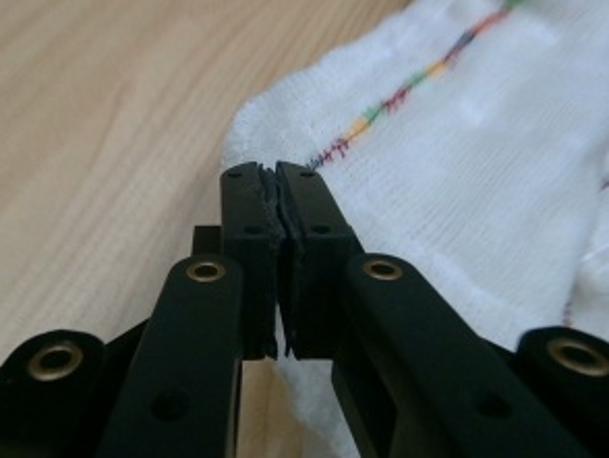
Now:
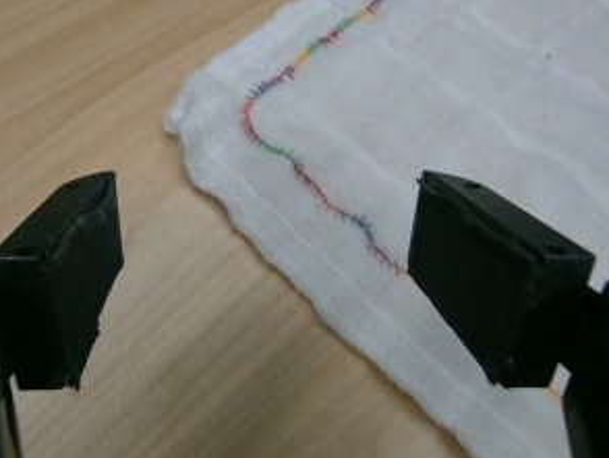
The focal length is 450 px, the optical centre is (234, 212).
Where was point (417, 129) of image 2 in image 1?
[203, 149]
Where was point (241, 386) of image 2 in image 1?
out of view
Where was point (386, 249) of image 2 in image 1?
hidden
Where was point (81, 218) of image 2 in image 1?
on the gripper
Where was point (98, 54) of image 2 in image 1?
out of view
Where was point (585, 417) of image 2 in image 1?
on the gripper
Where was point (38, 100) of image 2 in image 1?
out of view
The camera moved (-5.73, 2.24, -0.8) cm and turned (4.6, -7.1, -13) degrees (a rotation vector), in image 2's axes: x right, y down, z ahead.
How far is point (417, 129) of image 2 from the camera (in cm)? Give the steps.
Match in image 1: (203, 149)
Lens distortion: small
With the camera's turn undone = (203, 149) rotated by (-4.6, 7.1, 13) degrees = (269, 186)
Shift in x = 269 - 417 = -148 px
Pixels from centre = 269 - 234 = 35 px
Depth = (focal length * move right - pixels from centre * move ahead) / shift = (450 * (-5.73) - 35 * (-0.8)) / (-148) = (-2578.5 - (-28)) / (-148) = -2550.5 / (-148) = 17.2 cm
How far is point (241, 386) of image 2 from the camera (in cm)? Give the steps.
Match in image 1: out of view, so can't triangulate
Depth: about 12.4 cm
